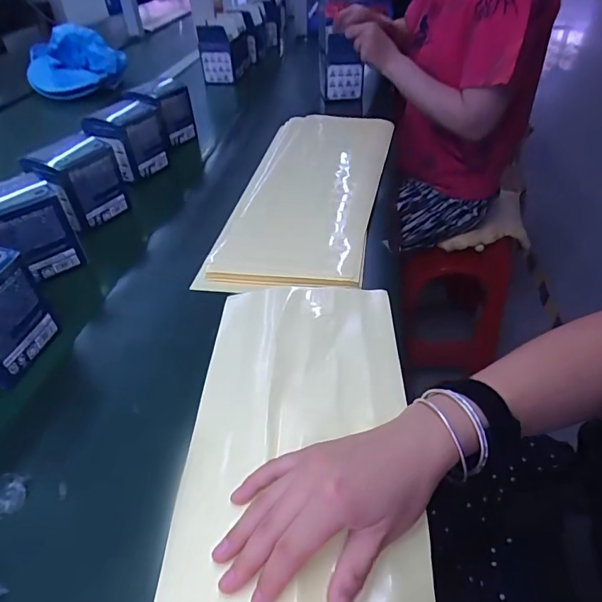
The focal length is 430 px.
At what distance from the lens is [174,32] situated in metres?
1.601

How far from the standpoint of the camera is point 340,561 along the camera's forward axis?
0.774ft

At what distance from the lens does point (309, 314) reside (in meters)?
0.413

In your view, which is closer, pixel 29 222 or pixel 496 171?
pixel 29 222

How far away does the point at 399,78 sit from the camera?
870 mm

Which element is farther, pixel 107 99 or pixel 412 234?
pixel 107 99

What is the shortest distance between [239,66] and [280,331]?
86.4cm

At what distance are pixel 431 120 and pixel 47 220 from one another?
0.750m

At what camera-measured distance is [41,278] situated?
1.598ft

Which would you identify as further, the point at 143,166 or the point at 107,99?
the point at 107,99

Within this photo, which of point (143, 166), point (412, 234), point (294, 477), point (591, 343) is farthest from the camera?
point (412, 234)

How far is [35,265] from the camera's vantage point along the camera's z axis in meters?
0.478

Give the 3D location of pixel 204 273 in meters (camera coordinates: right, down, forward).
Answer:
(-0.105, -0.031, 0.473)

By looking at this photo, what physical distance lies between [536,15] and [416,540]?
0.817 metres

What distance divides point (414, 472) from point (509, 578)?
0.613 feet

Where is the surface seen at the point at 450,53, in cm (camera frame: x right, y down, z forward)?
(27.8, -45.9, 80.5)

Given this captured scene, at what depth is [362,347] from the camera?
0.408m

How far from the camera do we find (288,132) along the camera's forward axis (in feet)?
2.631

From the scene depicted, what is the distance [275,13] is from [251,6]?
187 millimetres

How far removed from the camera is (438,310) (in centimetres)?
144.5

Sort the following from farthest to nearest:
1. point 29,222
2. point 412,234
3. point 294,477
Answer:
point 412,234
point 29,222
point 294,477

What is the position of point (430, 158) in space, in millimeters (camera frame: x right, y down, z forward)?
(278, -304, 928)

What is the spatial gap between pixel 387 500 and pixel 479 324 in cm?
142.4
